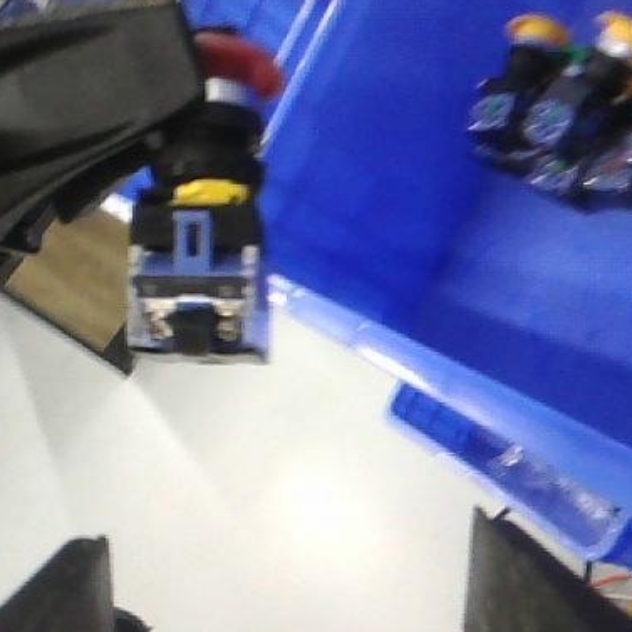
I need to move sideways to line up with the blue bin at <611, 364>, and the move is 17.3cm right.
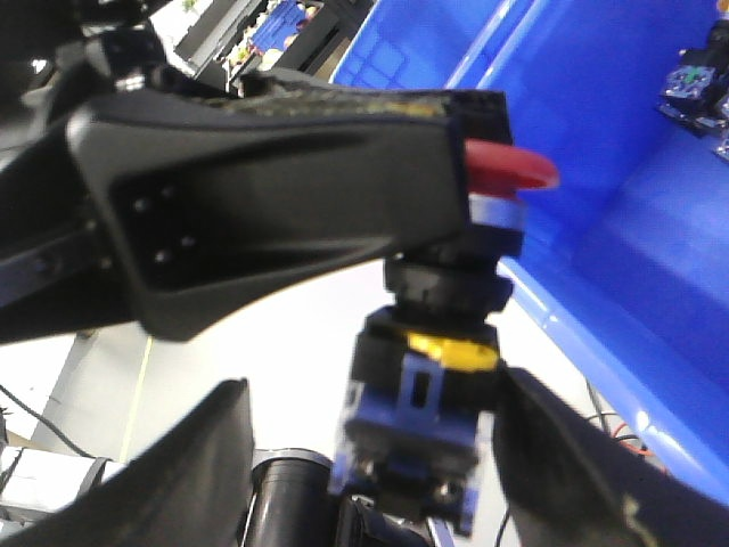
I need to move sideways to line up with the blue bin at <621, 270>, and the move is 20.0cm right.
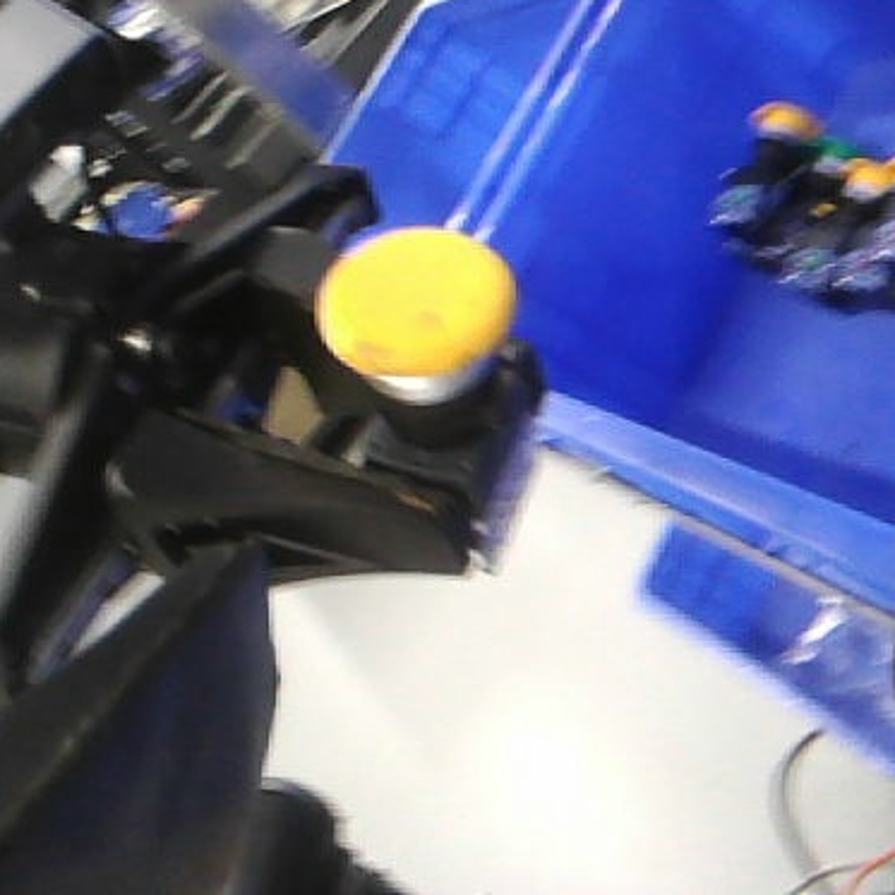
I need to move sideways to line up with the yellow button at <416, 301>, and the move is 3.2cm left.
